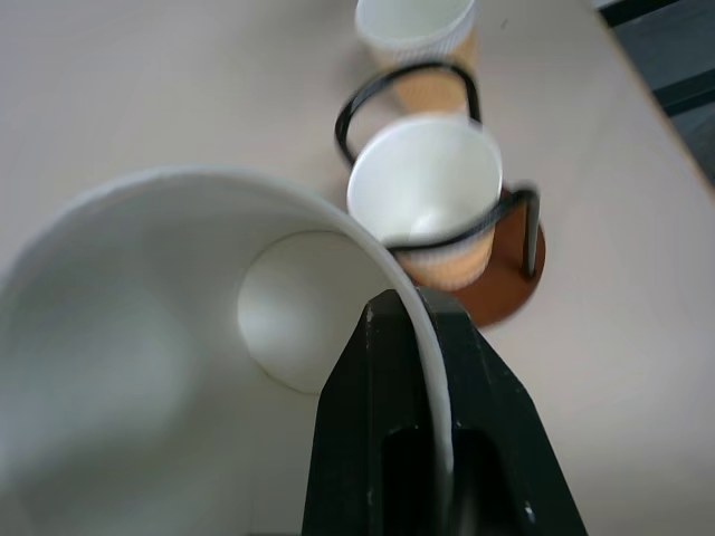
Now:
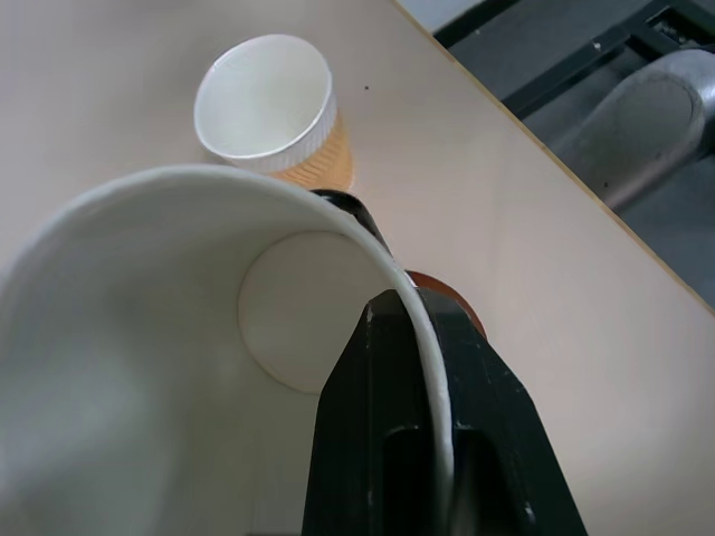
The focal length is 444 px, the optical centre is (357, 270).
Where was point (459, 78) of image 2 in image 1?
[594, 27]
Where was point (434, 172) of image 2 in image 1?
[543, 106]
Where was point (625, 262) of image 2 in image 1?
[698, 219]
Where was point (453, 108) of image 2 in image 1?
[579, 54]
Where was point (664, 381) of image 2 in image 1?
[698, 326]
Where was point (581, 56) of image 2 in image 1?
out of view
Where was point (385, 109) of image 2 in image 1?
[516, 44]
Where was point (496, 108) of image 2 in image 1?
[620, 60]
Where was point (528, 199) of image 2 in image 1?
[624, 146]
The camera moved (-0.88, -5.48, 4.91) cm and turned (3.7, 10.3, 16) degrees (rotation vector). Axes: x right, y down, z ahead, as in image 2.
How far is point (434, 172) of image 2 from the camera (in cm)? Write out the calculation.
Same point in image 1: (543, 106)
Lens distortion: small
Without the rotation = (543, 106) rotated by (-3.7, -10.3, -16) degrees = (409, 113)
Parallax in y = 113 − 172 = -59 px
Pixels from centre = 113 − 270 = -157 px
Depth = (focal length × move down − pixels from centre × move ahead) / parallax = (444 × (-5.48) − (-157) × 4.91) / (-59) = (-2433.12 − (-770.87)) / (-59) = -1662.25 / (-59) = 28.2 cm
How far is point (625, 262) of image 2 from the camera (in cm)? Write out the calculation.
Same point in image 1: (698, 219)
Lens distortion: small
Without the rotation = (698, 219) rotated by (-3.7, -10.3, -16) degrees = (564, 180)
Parallax in y = 180 − 262 = -82 px
Pixels from centre = 180 − 270 = -90 px
Depth = (focal length × move down − pixels from centre × move ahead) / parallax = (444 × (-5.48) − (-90) × 4.91) / (-82) = (-2433.12 − (-441.9)) / (-82) = -1991.22 / (-82) = 24.3 cm
